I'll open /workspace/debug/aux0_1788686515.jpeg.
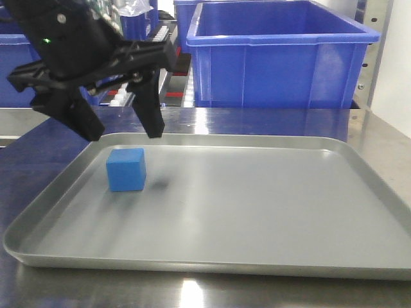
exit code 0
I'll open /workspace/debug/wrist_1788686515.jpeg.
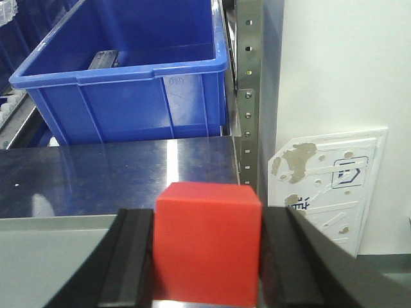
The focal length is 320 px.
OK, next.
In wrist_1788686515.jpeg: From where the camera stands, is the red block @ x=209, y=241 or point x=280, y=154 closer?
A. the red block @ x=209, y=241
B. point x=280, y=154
A
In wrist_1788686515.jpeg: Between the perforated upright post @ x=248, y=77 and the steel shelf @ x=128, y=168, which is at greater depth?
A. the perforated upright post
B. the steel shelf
A
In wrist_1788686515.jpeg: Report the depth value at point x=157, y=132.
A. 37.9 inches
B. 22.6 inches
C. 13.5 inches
B
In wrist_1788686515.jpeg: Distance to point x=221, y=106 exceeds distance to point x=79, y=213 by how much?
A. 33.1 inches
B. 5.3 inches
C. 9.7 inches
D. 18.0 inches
B
